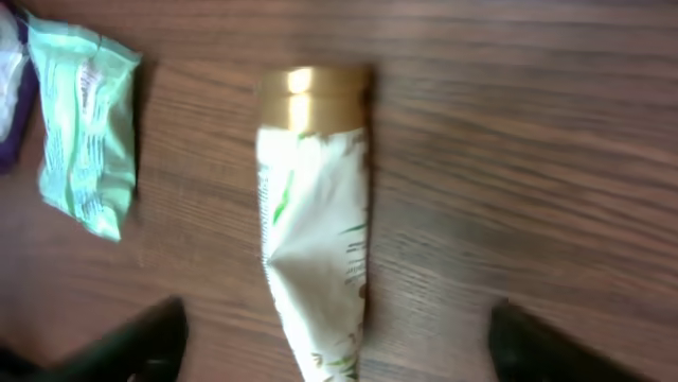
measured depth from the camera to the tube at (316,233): 173 mm
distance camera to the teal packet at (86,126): 199 mm
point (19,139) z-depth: 262 mm
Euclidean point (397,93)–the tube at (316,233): 80 mm
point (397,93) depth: 168 mm
